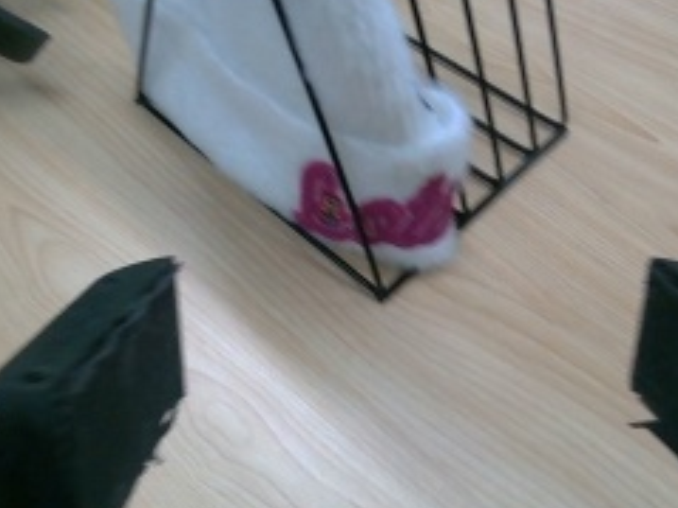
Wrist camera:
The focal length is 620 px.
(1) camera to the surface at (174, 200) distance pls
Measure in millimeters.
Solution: 316 mm
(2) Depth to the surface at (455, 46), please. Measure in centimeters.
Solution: 39.3 cm
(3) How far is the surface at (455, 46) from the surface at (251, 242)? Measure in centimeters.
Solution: 19.6 cm
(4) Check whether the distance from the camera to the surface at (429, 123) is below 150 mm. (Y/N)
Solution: N
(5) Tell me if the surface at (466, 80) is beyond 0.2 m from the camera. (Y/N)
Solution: Y
